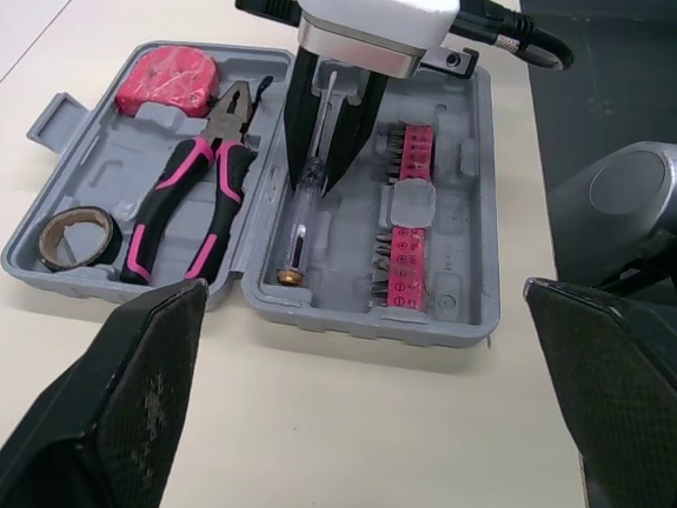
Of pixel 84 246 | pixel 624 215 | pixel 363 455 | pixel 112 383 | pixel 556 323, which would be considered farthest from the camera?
pixel 624 215

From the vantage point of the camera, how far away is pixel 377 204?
0.259 meters

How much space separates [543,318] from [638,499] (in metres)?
0.036

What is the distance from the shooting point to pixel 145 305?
0.077m

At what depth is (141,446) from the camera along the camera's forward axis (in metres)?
0.066

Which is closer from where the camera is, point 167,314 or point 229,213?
point 167,314

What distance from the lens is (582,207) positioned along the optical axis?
38.1 cm

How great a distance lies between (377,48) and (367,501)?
0.172 meters

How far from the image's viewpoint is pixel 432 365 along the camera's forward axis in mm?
220

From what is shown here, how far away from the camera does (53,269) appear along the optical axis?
234 mm

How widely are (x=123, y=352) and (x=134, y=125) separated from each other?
0.268m

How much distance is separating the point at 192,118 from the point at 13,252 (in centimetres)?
13.2

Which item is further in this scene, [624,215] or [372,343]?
[624,215]

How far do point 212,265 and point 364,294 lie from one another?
3.01 inches

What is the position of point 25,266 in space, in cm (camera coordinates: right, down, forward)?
(-16.1, 0.6, 23.3)

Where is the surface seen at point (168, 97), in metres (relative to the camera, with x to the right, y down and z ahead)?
(-0.109, -0.101, 0.294)

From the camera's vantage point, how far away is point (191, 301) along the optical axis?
9.1 centimetres

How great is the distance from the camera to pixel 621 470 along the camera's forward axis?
71 mm

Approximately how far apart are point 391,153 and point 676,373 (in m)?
0.223

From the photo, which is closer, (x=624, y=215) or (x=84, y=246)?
(x=84, y=246)

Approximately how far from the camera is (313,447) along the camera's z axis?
0.661 ft

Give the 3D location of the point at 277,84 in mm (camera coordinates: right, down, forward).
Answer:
(-42, -118, 319)

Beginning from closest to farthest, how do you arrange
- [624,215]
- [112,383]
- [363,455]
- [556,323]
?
[112,383] → [556,323] → [363,455] → [624,215]
